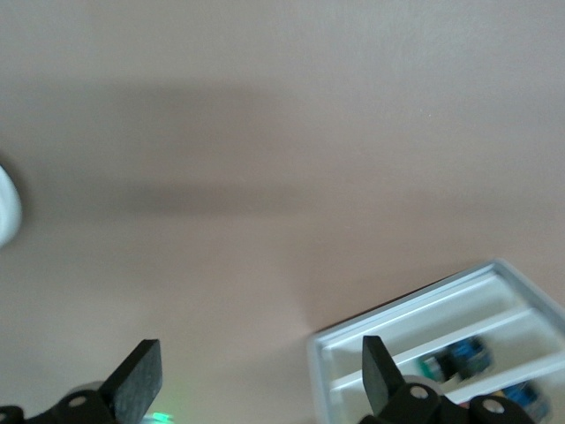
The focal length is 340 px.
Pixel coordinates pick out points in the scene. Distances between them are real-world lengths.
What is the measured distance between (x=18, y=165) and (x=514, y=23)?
536 mm

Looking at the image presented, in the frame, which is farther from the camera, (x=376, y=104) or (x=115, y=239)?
(x=115, y=239)

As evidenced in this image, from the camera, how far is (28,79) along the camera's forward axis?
336mm

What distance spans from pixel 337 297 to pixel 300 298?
0.052m

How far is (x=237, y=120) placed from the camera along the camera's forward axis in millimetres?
362

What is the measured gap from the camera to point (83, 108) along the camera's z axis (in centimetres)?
35.0

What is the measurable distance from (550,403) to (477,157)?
25.3 centimetres

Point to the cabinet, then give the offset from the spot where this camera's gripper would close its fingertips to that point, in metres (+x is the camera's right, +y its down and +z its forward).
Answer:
[416, 332], offset (0.183, 0.092, 0.284)

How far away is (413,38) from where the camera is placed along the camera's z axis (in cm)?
33.3

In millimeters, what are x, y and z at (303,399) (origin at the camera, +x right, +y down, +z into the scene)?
(30, 308, 570)

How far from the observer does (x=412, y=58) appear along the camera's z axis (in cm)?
34.1

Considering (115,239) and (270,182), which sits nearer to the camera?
(270,182)

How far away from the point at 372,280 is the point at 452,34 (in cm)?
29.9

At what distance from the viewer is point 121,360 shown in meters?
0.513

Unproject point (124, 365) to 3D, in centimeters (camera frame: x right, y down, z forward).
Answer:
(-6.0, 5.6, 12.6)

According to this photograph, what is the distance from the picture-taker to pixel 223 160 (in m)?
0.381

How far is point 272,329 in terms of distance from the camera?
1.630ft

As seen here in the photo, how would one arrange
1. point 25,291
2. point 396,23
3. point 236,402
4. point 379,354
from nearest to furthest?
1. point 379,354
2. point 396,23
3. point 25,291
4. point 236,402
